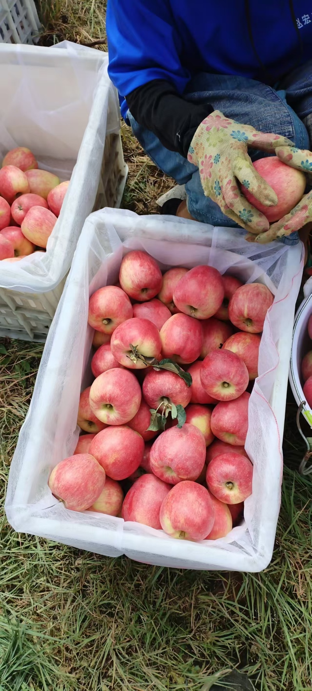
**depth from camera for the pile of apple at [167, 400]**
Maybe 87.9 centimeters.

**Give the depth of the white plastic crate at [75, 375] relative to the camera.**
About 88.8 centimeters from the camera.

**Could you check if the floral pattern glove at [233, 167] is closer to the camera than 170 centimeters? Answer yes or no.**
Yes

